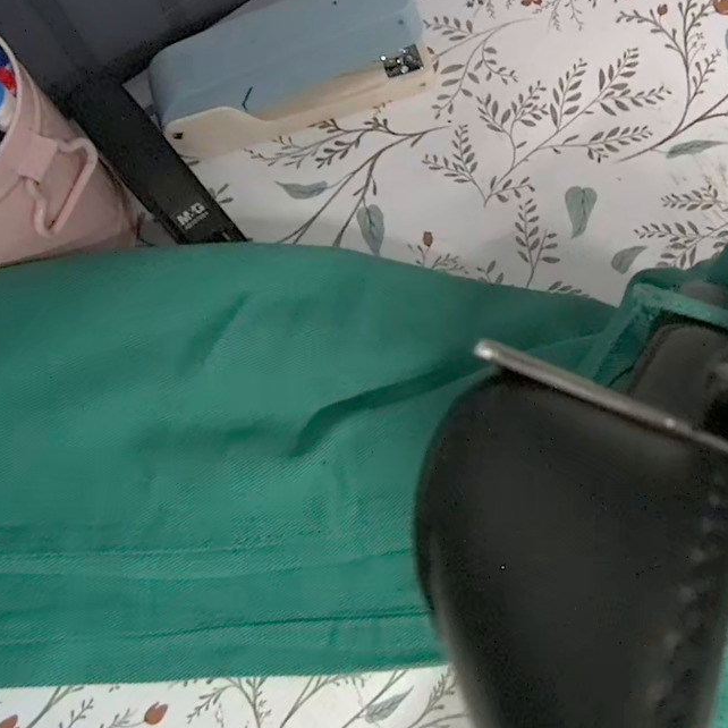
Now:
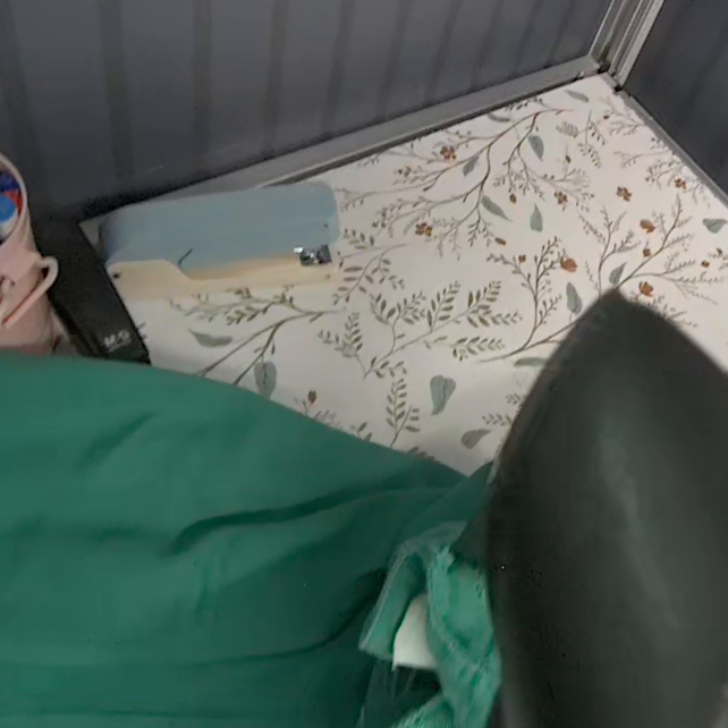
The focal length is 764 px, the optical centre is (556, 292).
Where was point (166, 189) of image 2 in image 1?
[222, 12]
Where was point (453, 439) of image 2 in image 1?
[601, 264]
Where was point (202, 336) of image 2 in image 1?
[292, 187]
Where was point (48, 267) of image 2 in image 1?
[81, 149]
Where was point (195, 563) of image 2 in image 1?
[326, 459]
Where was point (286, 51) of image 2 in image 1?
out of view
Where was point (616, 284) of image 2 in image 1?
out of view
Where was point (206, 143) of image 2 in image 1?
out of view
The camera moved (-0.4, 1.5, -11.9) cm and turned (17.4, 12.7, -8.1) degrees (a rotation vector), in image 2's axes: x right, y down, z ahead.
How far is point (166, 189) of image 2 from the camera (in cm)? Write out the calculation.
Same point in image 1: (222, 12)
Lens distortion: small, but non-square pixels can throw off triangulation
Depth: about 58.1 cm
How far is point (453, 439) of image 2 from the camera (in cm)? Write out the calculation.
Same point in image 1: (601, 264)
Lens distortion: small, but non-square pixels can throw off triangulation
Depth: about 53.2 cm
